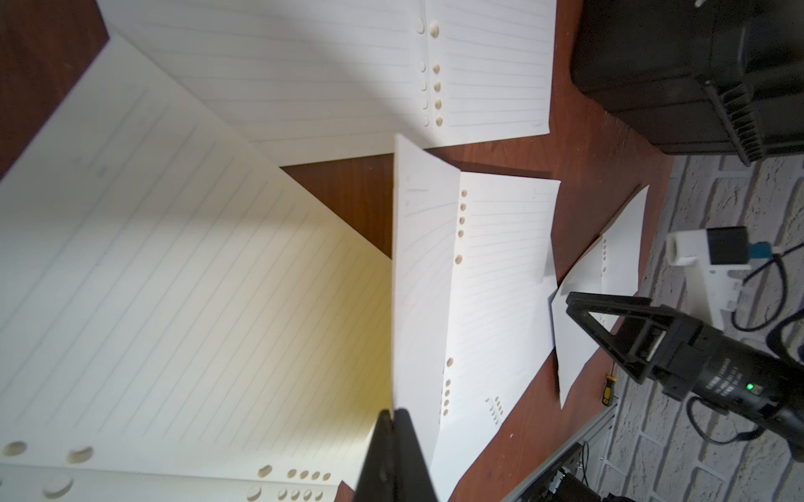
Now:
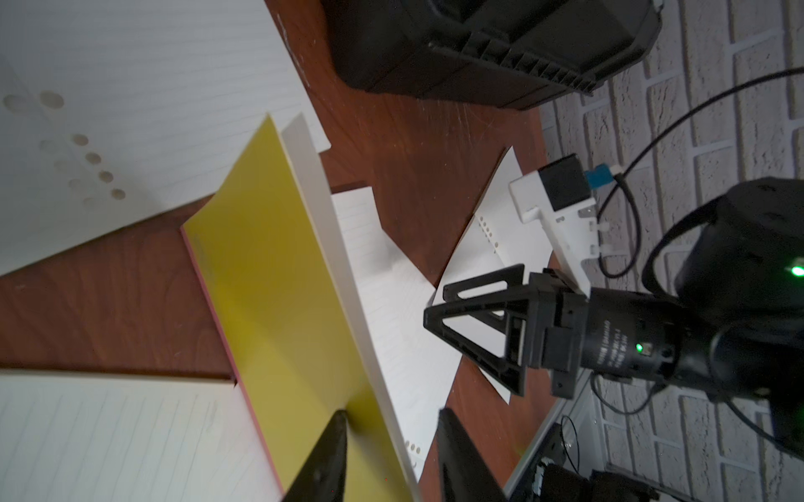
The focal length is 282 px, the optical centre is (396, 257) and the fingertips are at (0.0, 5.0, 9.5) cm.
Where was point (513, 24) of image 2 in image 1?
[762, 88]
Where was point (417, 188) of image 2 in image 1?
[577, 194]
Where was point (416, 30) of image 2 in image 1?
[704, 64]
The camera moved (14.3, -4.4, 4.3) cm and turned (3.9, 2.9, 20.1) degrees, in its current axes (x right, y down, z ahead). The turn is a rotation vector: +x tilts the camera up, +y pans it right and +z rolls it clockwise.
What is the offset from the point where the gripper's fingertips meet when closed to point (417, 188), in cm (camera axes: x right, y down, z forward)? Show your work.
In image 1: (577, 194)
Lens distortion: small
Without the rotation = (577, 194) rotated by (-3.9, -2.9, -20.1) degrees = (527, 162)
Disparity in x = 527 − 417 = 110 px
Pixels from centre = 527 − 396 = 131 px
Depth = (focal length × move right − pixels from centre × move ahead) ÷ disparity = (282 × 14.3 − 131 × 4.3) ÷ 110 = (4032.6 − 563.3) ÷ 110 = 3469.3 ÷ 110 = 31.5 cm
Right of the camera ≈ 2.3 cm
Down from the camera ≈ -7.3 cm
Offset = (right, down, depth) − fingertips = (2.3, -7.3, 31.5) − (0.0, 5.0, 9.5) = (2.3, -12.3, 22.0) cm
Between the fingers? no
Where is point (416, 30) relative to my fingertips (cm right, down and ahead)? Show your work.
In image 1: (704, 64)
Lens distortion: small
Without the rotation = (704, 64) rotated by (-3.9, -2.9, -20.1) degrees = (588, 17)
Disparity in x = 588 − 416 = 172 px
Pixels from centre = 588 − 396 = 192 px
Depth = (focal length × move right − pixels from centre × move ahead) ÷ disparity = (282 × 14.3 − 192 × 4.3) ÷ 172 = (4032.6 − 825.6) ÷ 172 = 3207 ÷ 172 = 18.6 cm
Right of the camera ≈ 1.3 cm
Down from the camera ≈ -14.1 cm
Offset = (right, down, depth) − fingertips = (1.3, -14.1, 18.6) − (0.0, 5.0, 9.5) = (1.3, -19.1, 9.1) cm
Between the fingers? no
